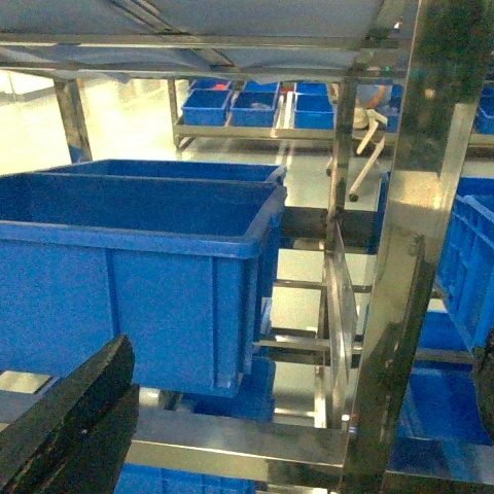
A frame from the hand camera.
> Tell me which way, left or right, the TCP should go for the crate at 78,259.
Left
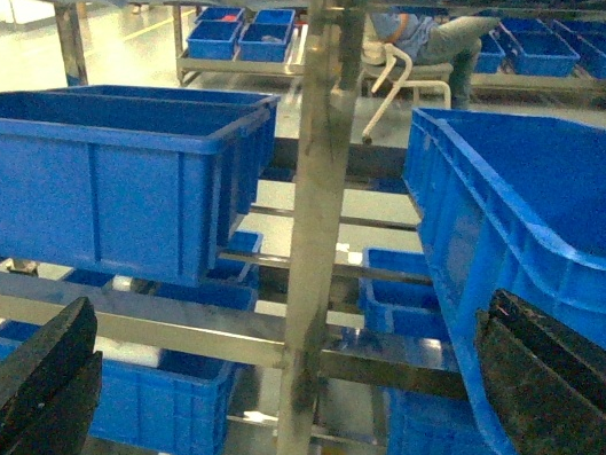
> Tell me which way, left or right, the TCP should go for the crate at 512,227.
Right
